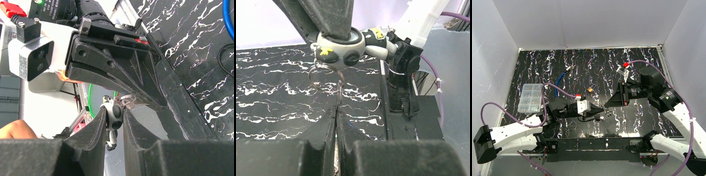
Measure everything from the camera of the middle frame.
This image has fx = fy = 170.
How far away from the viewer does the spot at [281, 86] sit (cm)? 52.6 cm
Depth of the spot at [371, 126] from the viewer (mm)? 416 mm
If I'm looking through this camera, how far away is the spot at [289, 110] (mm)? 464 mm
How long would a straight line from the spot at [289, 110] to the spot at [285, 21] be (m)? 0.389 m
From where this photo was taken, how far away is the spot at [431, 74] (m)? 0.508 m
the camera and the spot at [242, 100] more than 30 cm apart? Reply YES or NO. YES
